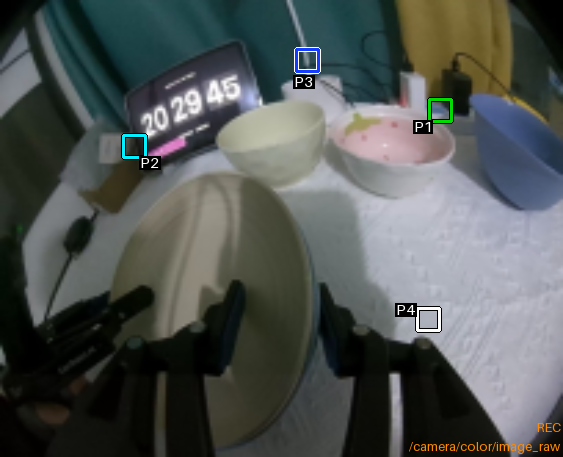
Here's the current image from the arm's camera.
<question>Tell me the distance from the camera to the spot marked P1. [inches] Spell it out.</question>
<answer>Nine inches</answer>
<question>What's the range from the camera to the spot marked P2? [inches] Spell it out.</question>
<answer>Thirteen inches</answer>
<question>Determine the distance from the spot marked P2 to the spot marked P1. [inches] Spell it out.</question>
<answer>Twenty-one inches</answer>
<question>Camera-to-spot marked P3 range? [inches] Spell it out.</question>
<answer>Ten inches</answer>
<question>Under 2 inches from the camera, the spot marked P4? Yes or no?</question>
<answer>No</answer>
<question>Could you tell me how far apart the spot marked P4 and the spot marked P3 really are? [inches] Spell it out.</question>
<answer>Thirteen inches</answer>
